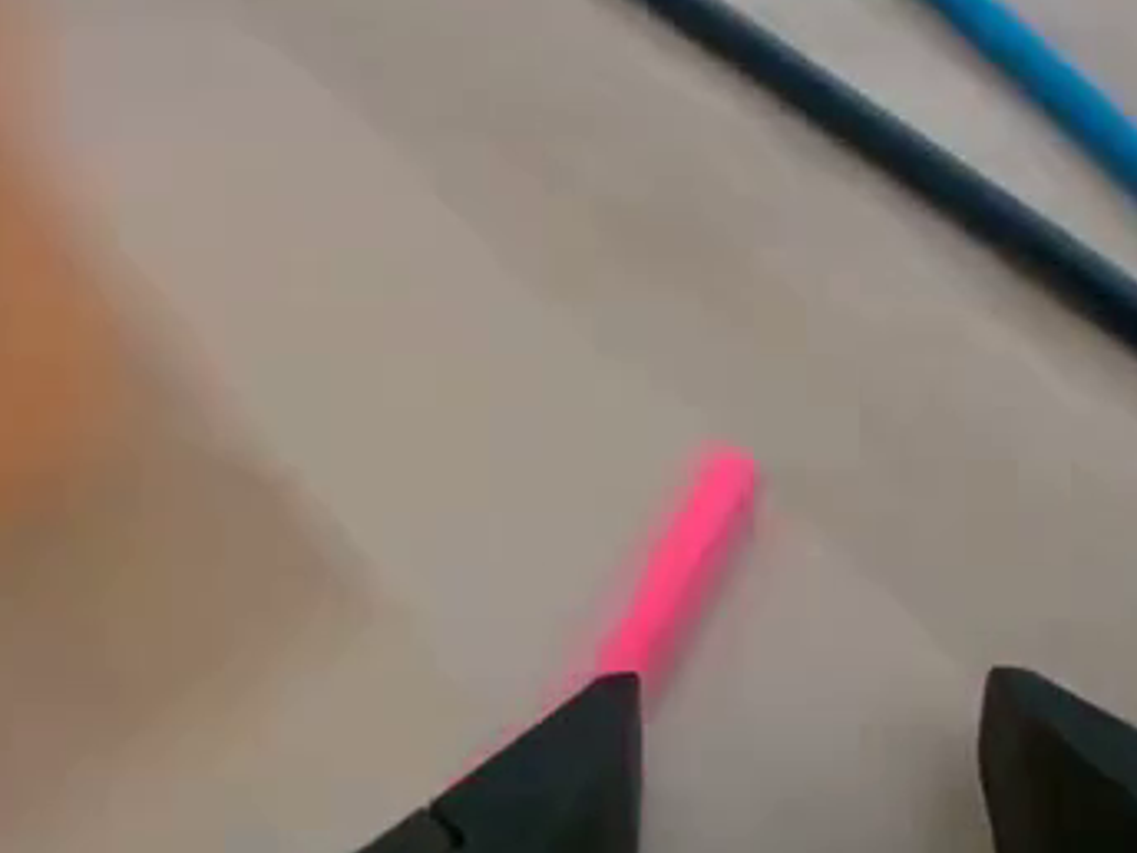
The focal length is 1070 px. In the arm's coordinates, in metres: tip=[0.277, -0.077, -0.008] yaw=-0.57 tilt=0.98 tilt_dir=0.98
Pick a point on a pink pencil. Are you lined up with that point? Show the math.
Pink pencil: at (675, 560)
Where the gripper would land if lowered straight down: (798, 757)
Gap right in the image ≈ -0.014 m
Gap up in the image ≈ 0.025 m
Image right, in the arm's axes = (cos(yaw), sin(yaw)) = (cos(-0.57), sin(-0.57)) = (0.842, -0.540)
Image up, in the arm's axes = (-sin(yaw), cos(yaw)) = (0.540, 0.842)
Move = gap right × image right + gap up × image up = -0.014 × (0.842, -0.540) + 0.025 × (0.540, 0.842) = (0.002, 0.029) m
Goal = tip + move = (0.277, -0.077) + (0.002, 0.029) = (0.279, -0.048) m
Distance to move = √(0.002² + 0.029²) = 0.029 m
Lined up (within 0.02 m)? 0.029 ≥ 0.02, so no
